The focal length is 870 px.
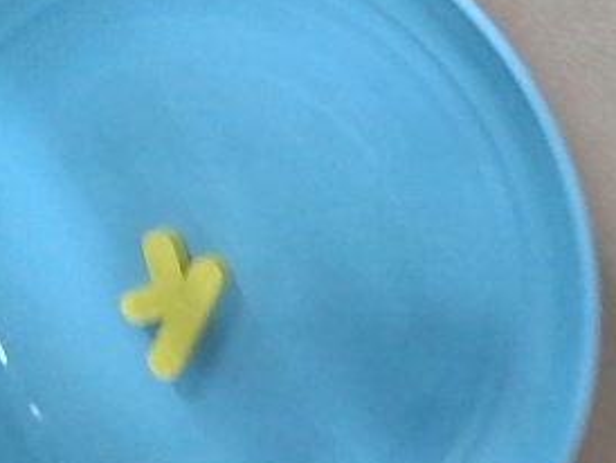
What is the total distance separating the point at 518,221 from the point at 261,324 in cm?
6.9

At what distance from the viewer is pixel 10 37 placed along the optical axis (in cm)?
21.7

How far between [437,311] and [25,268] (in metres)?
0.107

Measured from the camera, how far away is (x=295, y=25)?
8.05 inches

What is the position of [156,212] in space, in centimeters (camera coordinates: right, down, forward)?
(-3.8, -0.5, 22.2)

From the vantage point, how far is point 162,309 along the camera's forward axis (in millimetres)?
218

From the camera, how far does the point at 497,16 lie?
202 mm

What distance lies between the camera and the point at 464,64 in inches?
7.51

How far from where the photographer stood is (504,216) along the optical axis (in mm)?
198

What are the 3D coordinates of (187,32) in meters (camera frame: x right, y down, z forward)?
(-0.028, -0.047, 0.211)

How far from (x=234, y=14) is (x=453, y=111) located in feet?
0.184

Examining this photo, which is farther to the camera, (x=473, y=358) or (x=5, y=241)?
(x=5, y=241)

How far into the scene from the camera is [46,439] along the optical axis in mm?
238

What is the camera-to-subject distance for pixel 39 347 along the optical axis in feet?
0.769

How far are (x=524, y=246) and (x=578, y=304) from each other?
1.9 centimetres

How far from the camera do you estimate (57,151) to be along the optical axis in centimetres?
22.4

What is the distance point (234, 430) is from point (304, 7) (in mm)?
107

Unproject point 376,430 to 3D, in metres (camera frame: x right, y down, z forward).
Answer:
(0.017, 0.050, 0.217)

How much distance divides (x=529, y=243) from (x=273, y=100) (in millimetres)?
69
